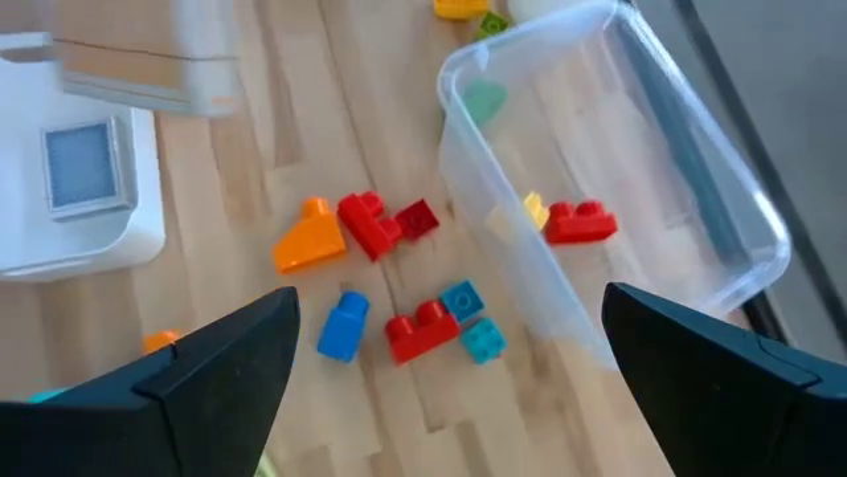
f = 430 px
**Question:** From this photo, how wide is the blue block located at <346, 325>?
[A] 1.0 cm
[B] 1.9 cm
[C] 3.4 cm
[D] 0.6 cm
**Answer:** C

**Question:** For this image, determine the depth of the blue block located at <346, 325>.
[A] 57.8 cm
[B] 89.5 cm
[C] 37.3 cm
**Answer:** C

**Question:** real length of the blue block located at <346, 325>?
[A] 5.9 cm
[B] 3.9 cm
**Answer:** A

**Question:** How far from the camera would you say the orange block located at <307, 236> is?
[A] 67.3 cm
[B] 116.6 cm
[C] 201.8 cm
[D] 38.9 cm
**Answer:** D

**Question:** From the camera, how far is the red block located at <581, 220>?
[A] 15.3 cm
[B] 9.2 cm
[C] 42.4 cm
[D] 25.5 cm
**Answer:** C

